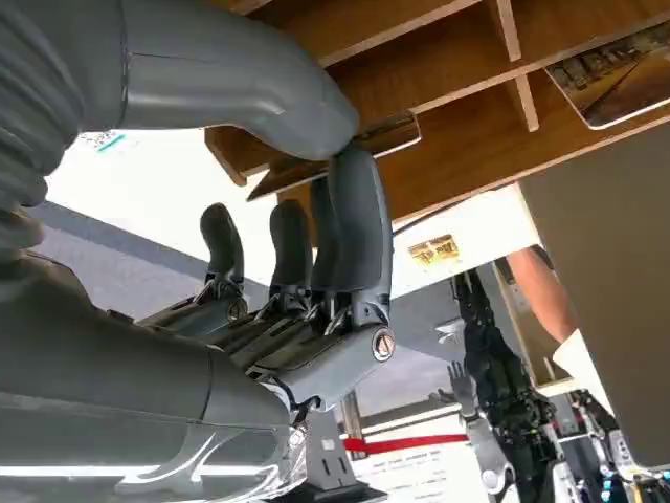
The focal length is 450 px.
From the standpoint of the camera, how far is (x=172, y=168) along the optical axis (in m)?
0.34

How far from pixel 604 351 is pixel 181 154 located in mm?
297

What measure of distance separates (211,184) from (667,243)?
1.024ft

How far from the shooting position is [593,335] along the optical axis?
9.77 inches

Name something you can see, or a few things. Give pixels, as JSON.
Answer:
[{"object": "thin brown card", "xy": [393, 137]}]

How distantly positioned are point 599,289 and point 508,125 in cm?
14.6

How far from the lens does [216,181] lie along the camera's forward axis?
0.36 metres

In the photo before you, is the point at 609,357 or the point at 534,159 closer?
the point at 534,159

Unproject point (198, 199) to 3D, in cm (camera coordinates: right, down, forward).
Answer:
(-11.1, -4.2, 37.4)

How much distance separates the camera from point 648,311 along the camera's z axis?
237mm

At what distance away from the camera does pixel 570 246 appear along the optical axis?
0.28 m

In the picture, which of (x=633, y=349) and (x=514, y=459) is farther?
(x=514, y=459)

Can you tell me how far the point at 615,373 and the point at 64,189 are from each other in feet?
1.23

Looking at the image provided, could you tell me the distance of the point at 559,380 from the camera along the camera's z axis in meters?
2.25

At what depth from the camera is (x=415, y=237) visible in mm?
504

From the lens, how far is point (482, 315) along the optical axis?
6.914 ft

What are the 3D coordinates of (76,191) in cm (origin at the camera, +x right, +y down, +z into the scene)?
(-18.9, -4.4, 33.9)
